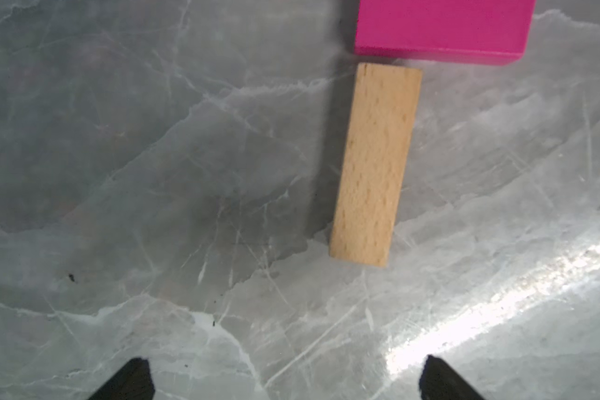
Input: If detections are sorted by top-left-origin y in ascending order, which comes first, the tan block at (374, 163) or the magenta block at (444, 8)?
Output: the magenta block
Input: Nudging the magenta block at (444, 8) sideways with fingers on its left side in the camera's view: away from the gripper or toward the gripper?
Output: away from the gripper
